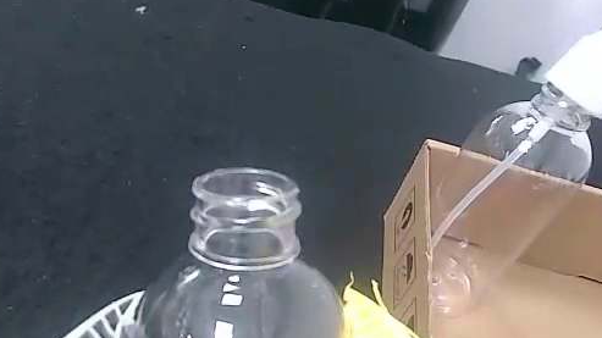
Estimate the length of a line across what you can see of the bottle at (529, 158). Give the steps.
Real size ≈ 4.0 cm
Opposite edges: (484, 118), (572, 196)
Size in the image = √((572 − 484)² + (196 − 118)²) = 118 px
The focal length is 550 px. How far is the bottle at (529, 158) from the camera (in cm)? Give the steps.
Distance = focal length × real size / size in the image = 550 × 4.0 / 118 = 18.6 cm
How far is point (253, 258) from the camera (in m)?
0.106
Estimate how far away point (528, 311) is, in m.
0.266
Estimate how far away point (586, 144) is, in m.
0.188
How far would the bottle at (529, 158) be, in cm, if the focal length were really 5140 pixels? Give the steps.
Distance = focal length × real size / size in the image = 5140 × 4.0 / 118 = 174.2 cm
